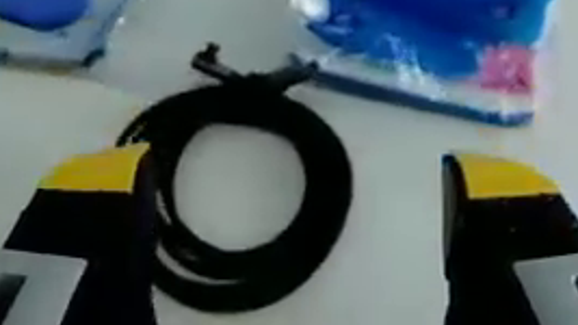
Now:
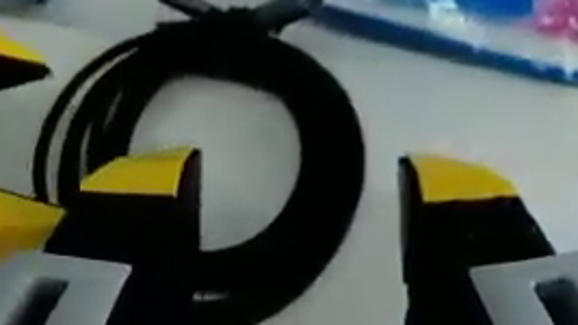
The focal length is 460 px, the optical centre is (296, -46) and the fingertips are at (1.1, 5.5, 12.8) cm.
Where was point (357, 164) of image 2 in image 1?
[346, 189]
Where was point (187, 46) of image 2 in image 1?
[215, 102]
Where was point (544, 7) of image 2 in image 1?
[487, 68]
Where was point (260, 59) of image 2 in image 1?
[274, 112]
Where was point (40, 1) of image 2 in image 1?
[85, 64]
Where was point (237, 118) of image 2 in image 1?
[255, 155]
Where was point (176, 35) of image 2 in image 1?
[207, 94]
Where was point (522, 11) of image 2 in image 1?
[470, 72]
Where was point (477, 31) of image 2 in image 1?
[435, 87]
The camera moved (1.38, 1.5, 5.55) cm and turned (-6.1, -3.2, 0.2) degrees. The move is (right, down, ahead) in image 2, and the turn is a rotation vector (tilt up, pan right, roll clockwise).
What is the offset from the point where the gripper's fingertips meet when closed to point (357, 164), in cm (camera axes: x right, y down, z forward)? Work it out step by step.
Same point in image 1: (346, 189)
Lens distortion: too large to triangulate
Estimated depth ≈ 12.9 cm
Right of the camera ≈ 1.9 cm
Down from the camera ≈ 6.4 cm
From the fingertips = (right, down, depth) - fingertips = (1.9, 6.4, 12.9) - (1.1, 5.5, 12.8) = (0.8, 0.9, 0.1) cm
Between the fingers? yes
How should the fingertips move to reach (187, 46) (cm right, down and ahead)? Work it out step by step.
Same point in image 1: (215, 102)
Lens distortion: small
Without the rotation = (215, 102) rotated by (6.1, 3.2, -0.2) degrees = (244, 49)
Parallax in x = 244 - 187 = 57 px
Pixels from centre = 244 - 296 = -52 px
Depth = (focal length × move right - pixels from centre × move ahead) / parallax = (460 × 1.38 - (-52) × 5.55) / 57 = (634.8 - (-288.6)) / 57 = 923.4 / 57 = 16.2 cm
Right of the camera ≈ -4.0 cm
Down from the camera ≈ 3.4 cm
From the fingertips = (right, down, depth) - fingertips = (-4.0, 3.4, 16.2) - (1.1, 5.5, 12.8) = (-5.1, -2.1, 3.4) cm
Between the fingers? no
